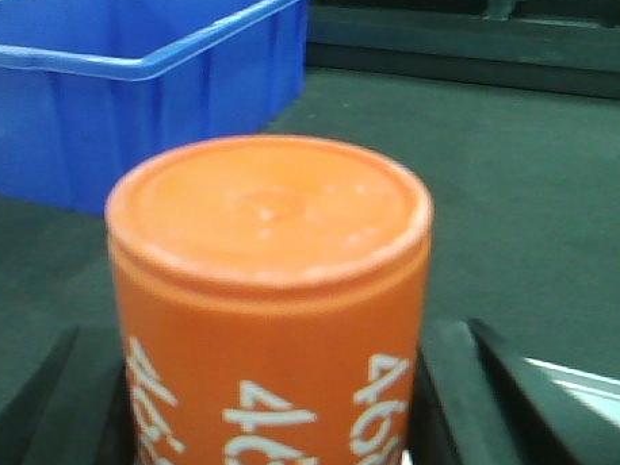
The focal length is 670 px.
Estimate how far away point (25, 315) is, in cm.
54.2
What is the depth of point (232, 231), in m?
0.086
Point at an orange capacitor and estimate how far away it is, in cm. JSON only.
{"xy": [270, 289], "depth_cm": 7.6}
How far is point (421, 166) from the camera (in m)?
0.788
